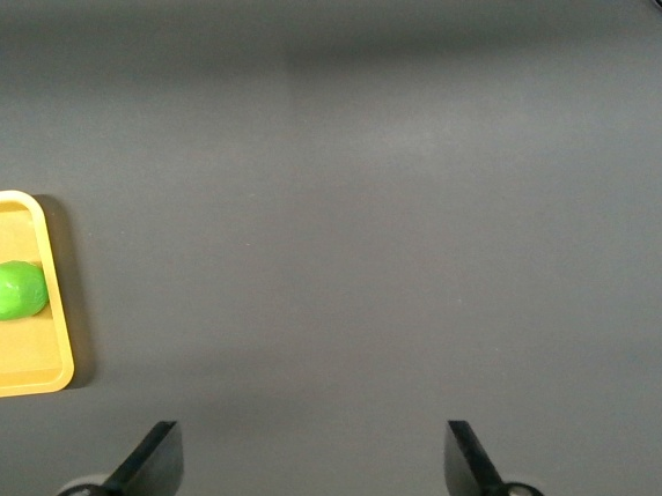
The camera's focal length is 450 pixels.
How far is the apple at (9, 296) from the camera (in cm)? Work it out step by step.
Actual size ~ 7.0 cm
Endpoints: (3, 263), (13, 319)
Size in the image = sqrt((13 - 3)**2 + (319 - 263)**2) = 57 px
Depth = focal length * actual size / size in the image = 450 * 7.0 / 57 = 55.3 cm
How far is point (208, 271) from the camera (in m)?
0.594
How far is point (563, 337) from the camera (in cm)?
61.0
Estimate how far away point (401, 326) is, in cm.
60.7
